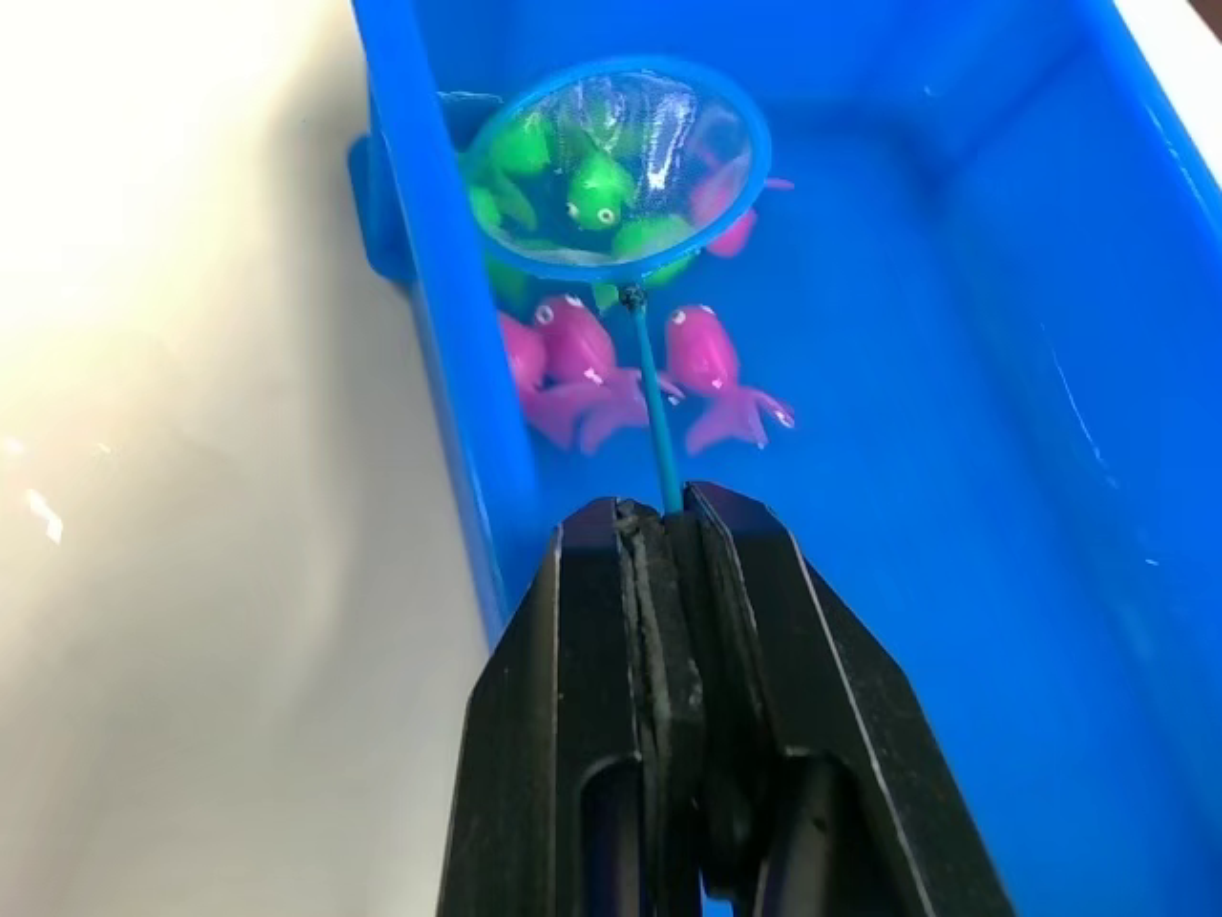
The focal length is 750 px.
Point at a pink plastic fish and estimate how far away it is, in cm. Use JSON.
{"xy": [701, 362], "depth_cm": 19.3}
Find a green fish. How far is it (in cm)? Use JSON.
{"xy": [600, 190], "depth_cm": 17.5}
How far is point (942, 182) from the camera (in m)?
0.248
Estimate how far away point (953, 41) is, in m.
0.231
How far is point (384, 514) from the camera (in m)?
0.171
